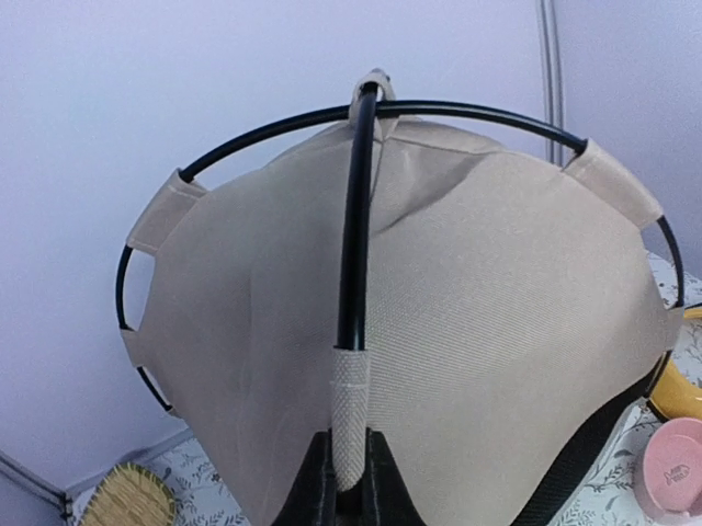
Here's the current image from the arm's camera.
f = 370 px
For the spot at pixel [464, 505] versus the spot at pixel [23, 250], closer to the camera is the spot at pixel [464, 505].
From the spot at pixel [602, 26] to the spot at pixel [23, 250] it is 36 inches.
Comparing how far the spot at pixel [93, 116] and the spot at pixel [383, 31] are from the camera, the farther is the spot at pixel [383, 31].
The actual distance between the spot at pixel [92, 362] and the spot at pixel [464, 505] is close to 19 inches.
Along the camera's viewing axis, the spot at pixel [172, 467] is 18 inches out.
